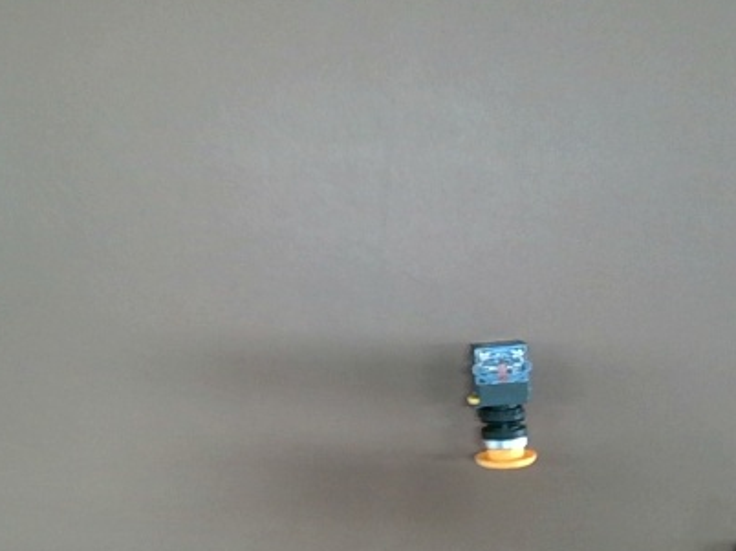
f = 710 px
<question>Where along the depth axis is pixel (317, 101), counting from the camera?</question>
<answer>47 cm</answer>
<question>Locate a button with one point.</question>
<answer>(504, 407)</answer>
